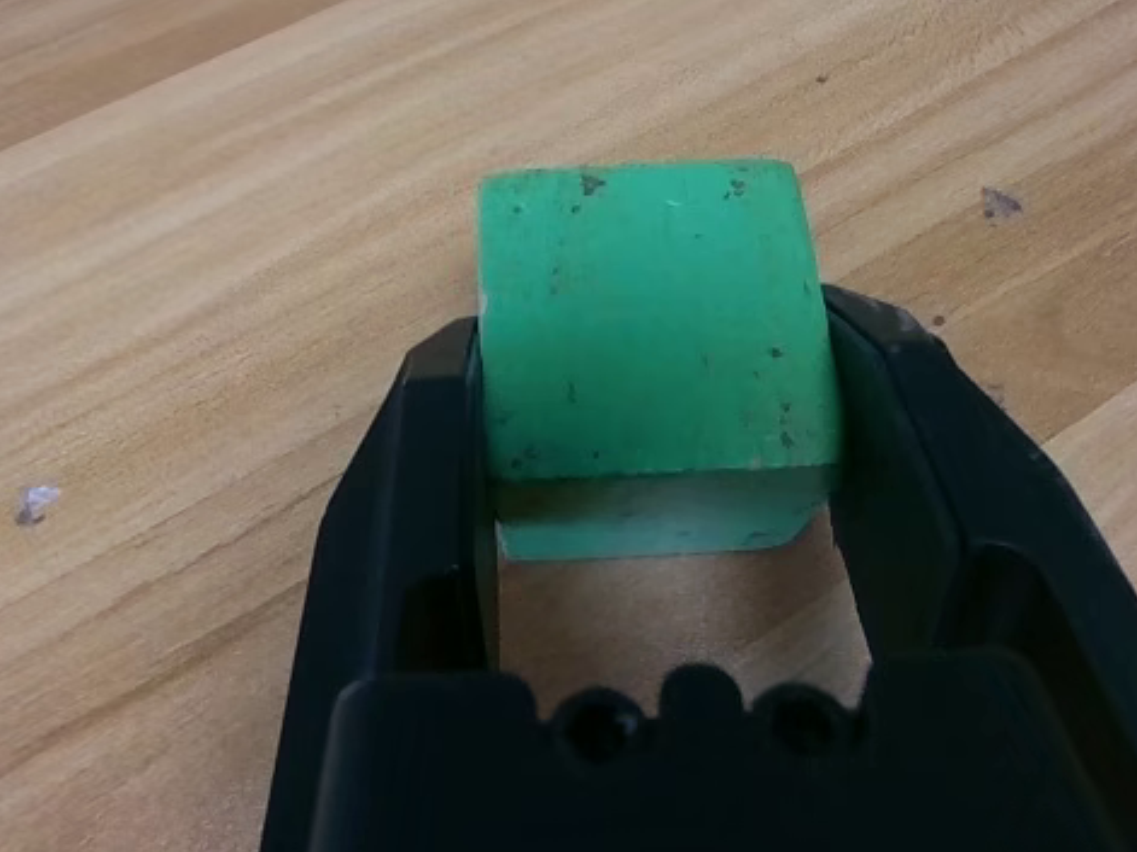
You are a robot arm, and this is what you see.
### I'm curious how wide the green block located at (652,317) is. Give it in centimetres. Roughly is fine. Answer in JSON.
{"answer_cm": 4}

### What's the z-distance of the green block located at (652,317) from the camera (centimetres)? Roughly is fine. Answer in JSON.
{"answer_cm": 11}

